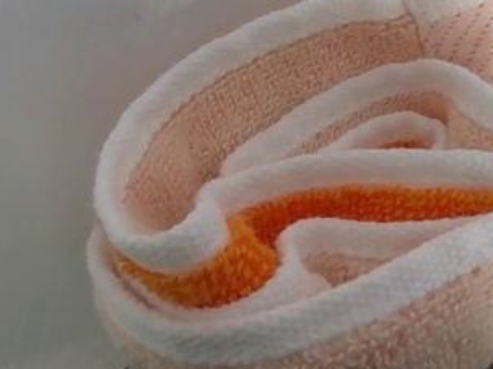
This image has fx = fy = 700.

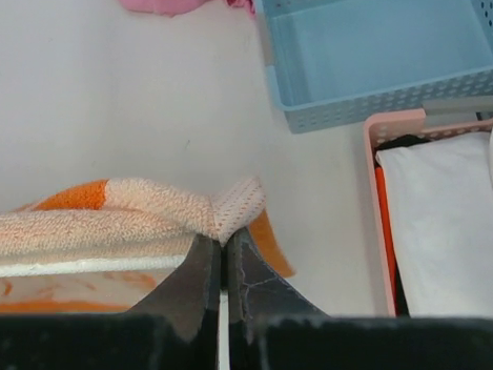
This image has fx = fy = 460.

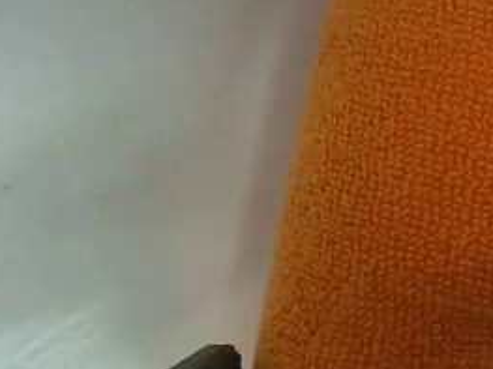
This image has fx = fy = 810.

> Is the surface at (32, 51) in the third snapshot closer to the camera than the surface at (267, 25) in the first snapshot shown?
no
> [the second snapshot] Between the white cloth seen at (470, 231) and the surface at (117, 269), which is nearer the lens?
the surface at (117, 269)
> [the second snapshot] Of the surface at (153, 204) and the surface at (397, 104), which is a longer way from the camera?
the surface at (397, 104)
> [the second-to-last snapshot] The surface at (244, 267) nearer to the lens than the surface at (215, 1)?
yes
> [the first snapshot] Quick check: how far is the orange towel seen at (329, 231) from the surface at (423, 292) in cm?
1.8 cm
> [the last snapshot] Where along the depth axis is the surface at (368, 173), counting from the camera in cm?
12.9 cm
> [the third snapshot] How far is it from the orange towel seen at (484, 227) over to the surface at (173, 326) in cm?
7.7 cm
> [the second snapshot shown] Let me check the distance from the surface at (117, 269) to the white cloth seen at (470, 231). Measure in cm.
39.3 cm
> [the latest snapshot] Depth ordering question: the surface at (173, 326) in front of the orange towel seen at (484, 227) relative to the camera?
no
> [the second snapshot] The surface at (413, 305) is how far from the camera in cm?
43.7 cm
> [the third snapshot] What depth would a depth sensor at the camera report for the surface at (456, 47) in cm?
12.6 cm
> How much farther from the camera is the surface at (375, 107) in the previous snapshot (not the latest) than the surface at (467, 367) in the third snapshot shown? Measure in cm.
41.5 cm
